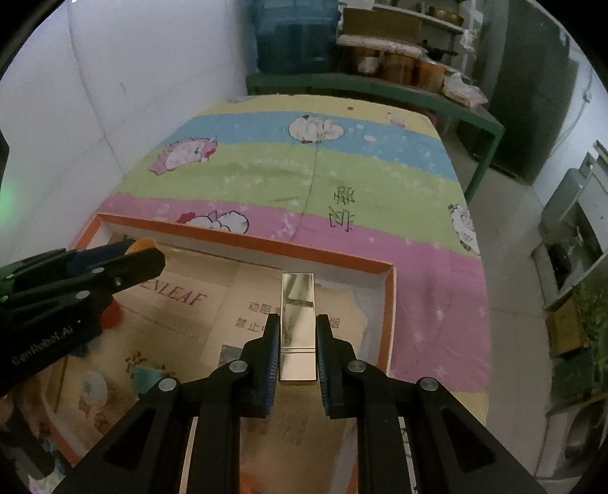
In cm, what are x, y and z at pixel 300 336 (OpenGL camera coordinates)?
(0.0, -3.7, -11.0)

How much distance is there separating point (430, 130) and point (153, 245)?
45.9cm

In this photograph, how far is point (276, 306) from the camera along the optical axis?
6.37 inches

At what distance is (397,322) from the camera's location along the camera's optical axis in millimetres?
155

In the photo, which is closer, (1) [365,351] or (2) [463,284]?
(1) [365,351]

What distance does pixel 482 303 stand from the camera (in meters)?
0.16

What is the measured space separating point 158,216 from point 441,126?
2.02 m

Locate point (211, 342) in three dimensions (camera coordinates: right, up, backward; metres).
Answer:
(-0.061, -0.057, -0.147)

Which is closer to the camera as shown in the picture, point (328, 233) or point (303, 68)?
point (328, 233)

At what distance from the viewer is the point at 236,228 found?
20.5 cm

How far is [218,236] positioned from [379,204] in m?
0.15

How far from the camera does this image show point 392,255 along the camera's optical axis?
0.613 feet

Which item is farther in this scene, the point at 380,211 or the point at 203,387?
the point at 380,211

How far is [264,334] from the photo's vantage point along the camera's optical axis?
10.0 cm

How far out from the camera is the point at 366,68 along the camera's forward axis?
498 mm

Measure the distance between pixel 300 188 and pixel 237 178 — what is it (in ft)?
0.25

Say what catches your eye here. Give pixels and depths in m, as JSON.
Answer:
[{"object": "shiny gold bar", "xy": [298, 323], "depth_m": 0.114}]

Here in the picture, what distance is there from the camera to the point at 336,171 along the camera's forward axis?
9.86 inches
